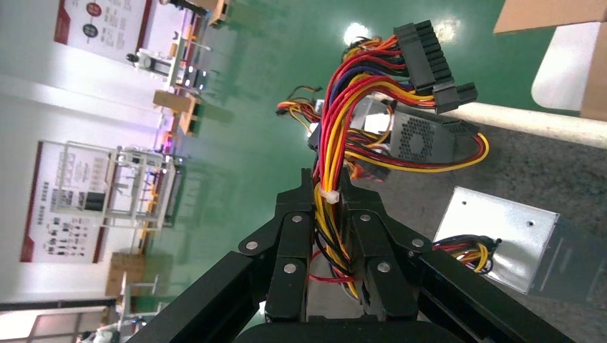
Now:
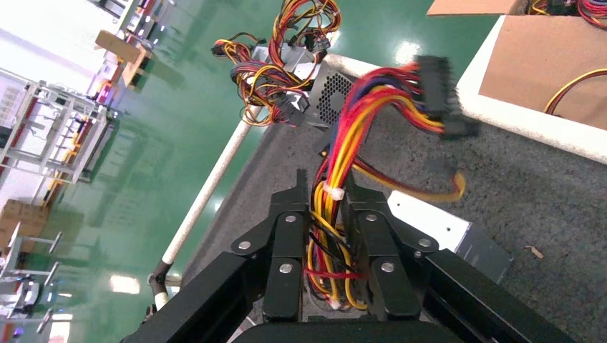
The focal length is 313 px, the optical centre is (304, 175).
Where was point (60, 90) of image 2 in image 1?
[133, 150]
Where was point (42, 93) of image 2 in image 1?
[121, 157]
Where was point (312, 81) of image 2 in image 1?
[389, 133]
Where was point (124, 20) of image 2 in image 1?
[172, 76]
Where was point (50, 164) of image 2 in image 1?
[138, 217]
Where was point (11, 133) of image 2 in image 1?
[105, 197]
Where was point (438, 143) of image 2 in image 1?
[541, 168]
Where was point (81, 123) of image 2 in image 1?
[154, 175]
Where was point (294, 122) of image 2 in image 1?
[380, 177]
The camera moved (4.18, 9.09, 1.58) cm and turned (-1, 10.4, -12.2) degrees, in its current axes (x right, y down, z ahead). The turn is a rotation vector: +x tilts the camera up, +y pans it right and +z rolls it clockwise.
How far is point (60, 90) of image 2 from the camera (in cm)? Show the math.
Match in image 1: (133, 150)
Lens distortion: small
Corrected for the turn = (133, 150) rotated by (1, -10.4, 12.2) degrees = (62, 94)
Shift in y = 94 − 90 = 4 px, too small to triangulate
Depth by eye ≈ 596.5 cm
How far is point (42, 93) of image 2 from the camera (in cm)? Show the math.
Match in image 1: (121, 157)
Lens distortion: small
Corrected for the turn = (121, 157) rotated by (1, -10.4, 12.2) degrees = (45, 98)
Shift in y = 98 − 93 = 5 px, too small to triangulate
Depth by eye ≈ 579.2 cm
